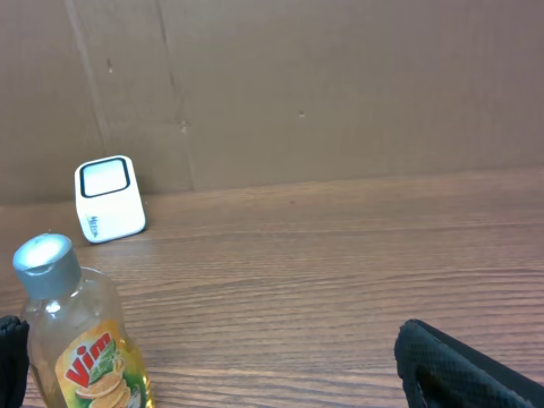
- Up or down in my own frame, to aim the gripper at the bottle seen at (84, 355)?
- Down
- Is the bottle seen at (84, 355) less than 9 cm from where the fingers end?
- Nope
